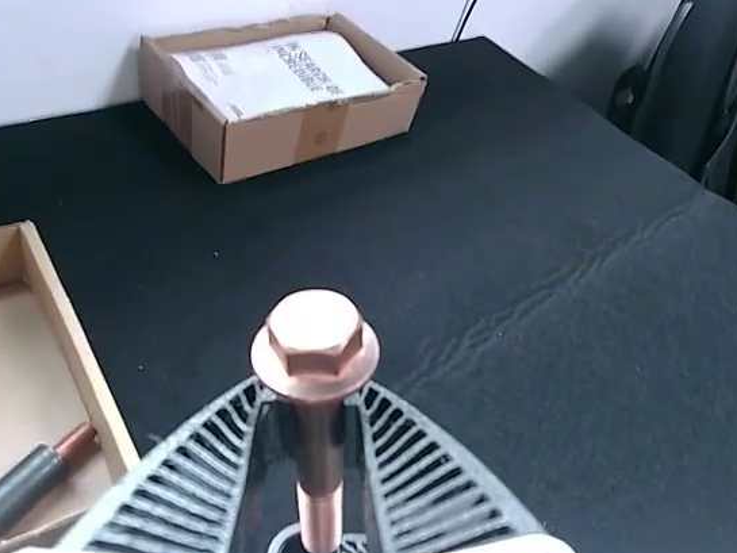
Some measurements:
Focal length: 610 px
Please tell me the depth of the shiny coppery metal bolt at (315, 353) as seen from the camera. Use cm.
That's 10.4cm.
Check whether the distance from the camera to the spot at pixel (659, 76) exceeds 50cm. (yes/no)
yes
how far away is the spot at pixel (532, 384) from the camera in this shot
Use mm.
The spot at pixel (532, 384) sits about 382mm away.
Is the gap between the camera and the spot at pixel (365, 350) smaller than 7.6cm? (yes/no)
no
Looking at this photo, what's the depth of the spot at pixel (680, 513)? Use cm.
Maybe 34.5cm.
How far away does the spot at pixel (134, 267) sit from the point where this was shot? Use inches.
I'd estimate 14.0in.
